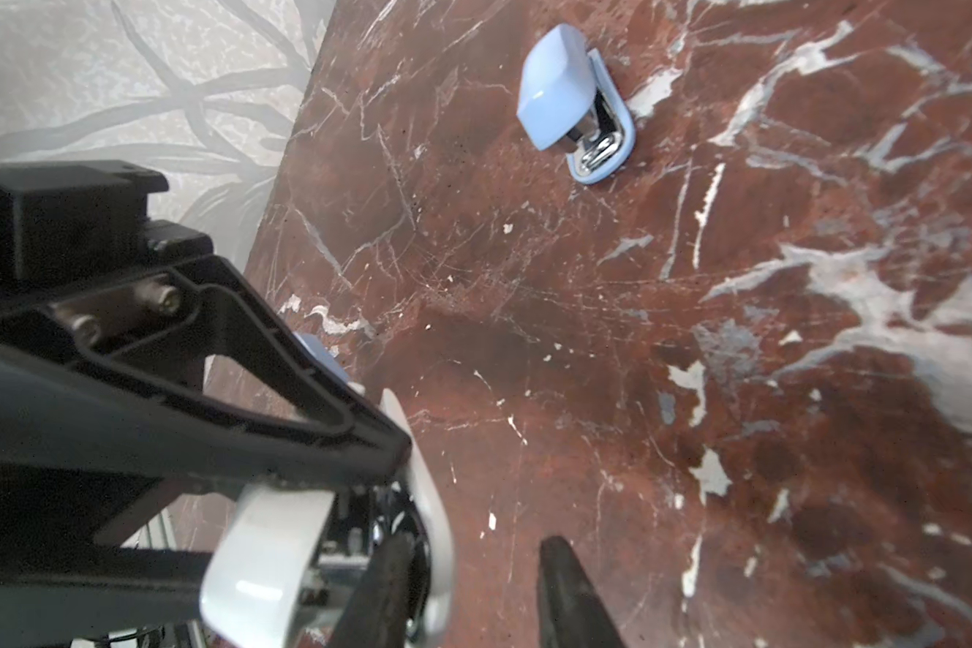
Is it true that the white stapler seen at [263, 567] is closer to the camera than the blue stapler seen at [574, 113]?
Answer:
yes
With only the camera's flash as light, would the blue stapler seen at [574, 113] receive less flash light than the white stapler seen at [263, 567]?
Answer:
yes
If the photo were cut along a vertical line running between the white stapler seen at [263, 567] and the blue stapler seen at [574, 113], which piece would hold the blue stapler seen at [574, 113], the left or right one?
Answer:
right
Swiping on a touchscreen showing this image from the white stapler seen at [263, 567] straight over to the blue stapler seen at [574, 113], would the swipe go left or right?
Answer:
right
Rotate this image 180 degrees: would the white stapler seen at [263, 567] then appear higher than the blue stapler seen at [574, 113]?
Answer:
yes
